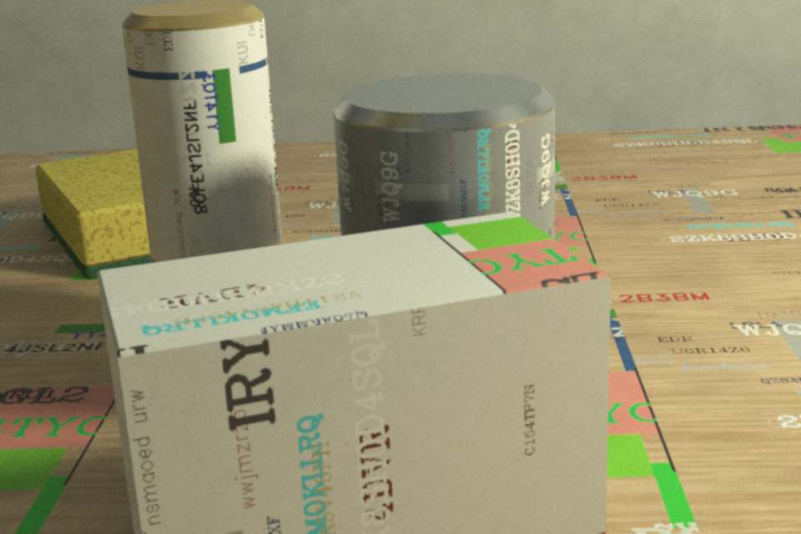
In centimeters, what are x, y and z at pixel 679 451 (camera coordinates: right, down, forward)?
(9.0, 6.0, 37.1)

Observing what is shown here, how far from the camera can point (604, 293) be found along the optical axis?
11.80 inches

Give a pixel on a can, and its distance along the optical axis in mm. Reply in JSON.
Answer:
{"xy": [203, 127], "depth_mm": 423}

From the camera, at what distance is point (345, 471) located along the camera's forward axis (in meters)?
0.292

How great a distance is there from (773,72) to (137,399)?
820 millimetres

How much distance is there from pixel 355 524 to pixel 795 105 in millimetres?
792

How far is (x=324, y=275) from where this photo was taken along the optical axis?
30.6 centimetres

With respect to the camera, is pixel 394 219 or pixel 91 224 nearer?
pixel 394 219

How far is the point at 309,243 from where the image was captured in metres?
0.333

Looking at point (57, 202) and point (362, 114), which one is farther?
point (57, 202)

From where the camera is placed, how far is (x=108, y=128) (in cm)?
100.5

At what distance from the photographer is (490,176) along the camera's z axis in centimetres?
35.8

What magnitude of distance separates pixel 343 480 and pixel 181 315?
0.192ft

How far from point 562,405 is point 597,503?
34 millimetres

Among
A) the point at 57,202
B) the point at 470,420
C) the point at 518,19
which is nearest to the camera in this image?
the point at 470,420

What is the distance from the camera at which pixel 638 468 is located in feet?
1.189

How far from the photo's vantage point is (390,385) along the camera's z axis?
0.945ft

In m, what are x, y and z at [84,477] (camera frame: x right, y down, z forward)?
(-0.102, 0.068, 0.372)
